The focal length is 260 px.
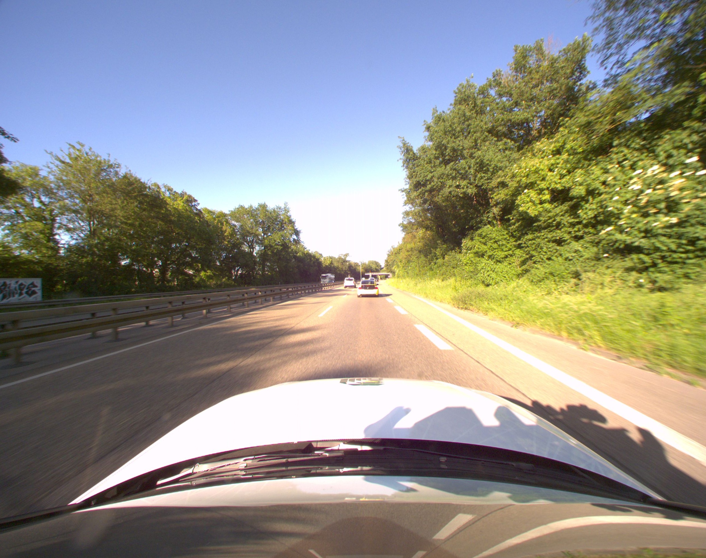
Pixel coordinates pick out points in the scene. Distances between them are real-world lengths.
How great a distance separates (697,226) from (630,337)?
4.95 metres

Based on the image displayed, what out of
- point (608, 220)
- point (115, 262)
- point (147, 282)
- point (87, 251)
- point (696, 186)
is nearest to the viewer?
point (696, 186)

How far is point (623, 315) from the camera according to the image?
5569 millimetres

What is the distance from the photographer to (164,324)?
1007cm

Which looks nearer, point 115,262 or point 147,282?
point 115,262

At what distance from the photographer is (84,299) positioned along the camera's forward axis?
19.3 metres

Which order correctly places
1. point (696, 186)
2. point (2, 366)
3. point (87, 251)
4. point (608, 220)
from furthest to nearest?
point (87, 251), point (608, 220), point (696, 186), point (2, 366)

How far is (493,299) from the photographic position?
11.1 m

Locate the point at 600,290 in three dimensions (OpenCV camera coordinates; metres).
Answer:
(8.85, 0.49, 9.62)

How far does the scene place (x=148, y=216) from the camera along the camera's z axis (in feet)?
86.2

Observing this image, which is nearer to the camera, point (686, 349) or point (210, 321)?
point (686, 349)

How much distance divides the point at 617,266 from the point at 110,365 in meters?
14.4

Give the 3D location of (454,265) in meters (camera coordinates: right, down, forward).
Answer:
(9.88, -1.20, 27.09)

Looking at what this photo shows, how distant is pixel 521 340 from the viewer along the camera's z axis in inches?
251

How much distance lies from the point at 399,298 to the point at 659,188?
13894 mm

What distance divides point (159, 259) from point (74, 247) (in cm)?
600

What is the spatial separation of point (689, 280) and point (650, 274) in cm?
83

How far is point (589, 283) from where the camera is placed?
398 inches

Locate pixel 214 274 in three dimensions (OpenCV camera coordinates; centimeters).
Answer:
(-2231, -45, 4118)

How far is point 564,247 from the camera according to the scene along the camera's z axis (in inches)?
496

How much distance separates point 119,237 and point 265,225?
39.7 meters

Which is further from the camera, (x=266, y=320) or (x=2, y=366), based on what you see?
(x=266, y=320)

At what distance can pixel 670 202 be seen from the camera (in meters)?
7.73
